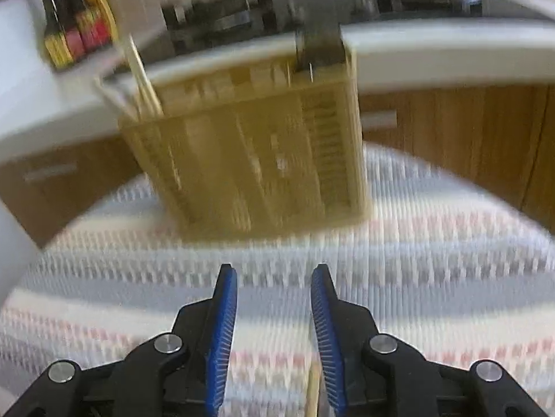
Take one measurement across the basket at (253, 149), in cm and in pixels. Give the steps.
Physical span ≈ 15.5 cm
Edges: (230, 63), (237, 239)
Span in pixels = √((237 − 230)² + (239 − 63)²) = 176 px
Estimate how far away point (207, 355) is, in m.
0.078
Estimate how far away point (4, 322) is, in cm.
30.9
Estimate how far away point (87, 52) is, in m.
0.766
